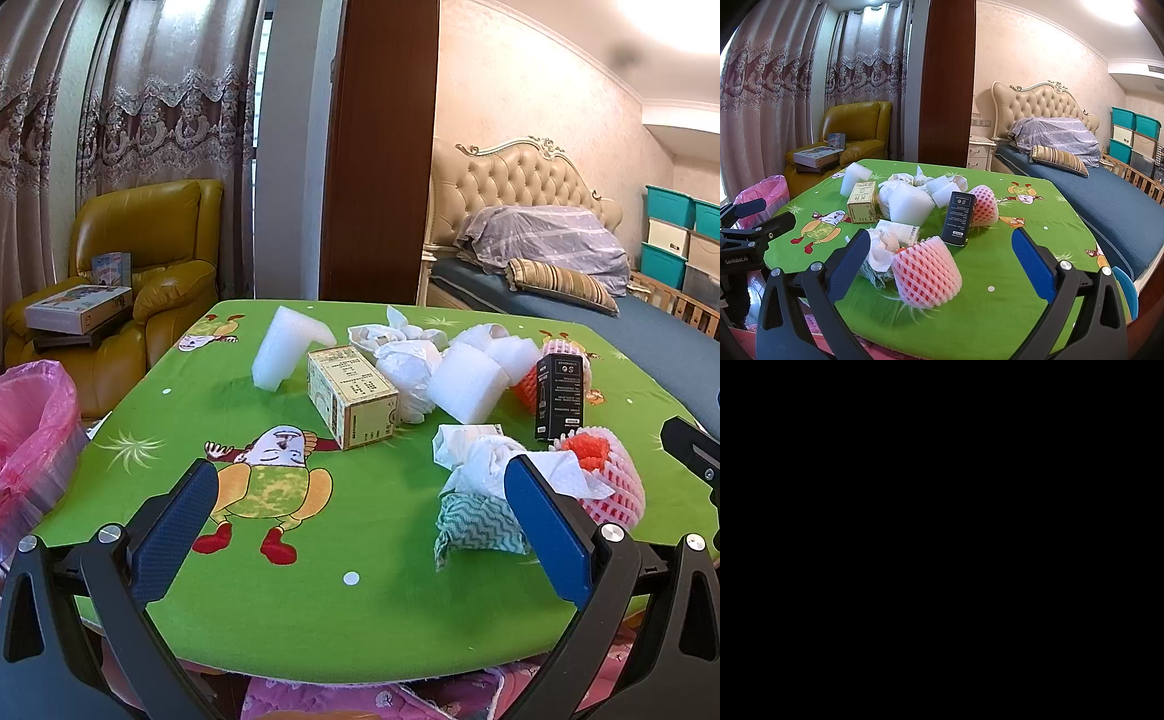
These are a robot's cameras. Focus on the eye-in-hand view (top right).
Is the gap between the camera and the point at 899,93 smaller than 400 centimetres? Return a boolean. True
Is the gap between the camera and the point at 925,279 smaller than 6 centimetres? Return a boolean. False
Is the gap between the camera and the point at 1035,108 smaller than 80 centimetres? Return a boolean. False
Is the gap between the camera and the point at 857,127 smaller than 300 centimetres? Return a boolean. True
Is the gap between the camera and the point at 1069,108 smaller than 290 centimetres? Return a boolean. True
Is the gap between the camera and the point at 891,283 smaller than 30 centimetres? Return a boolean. True
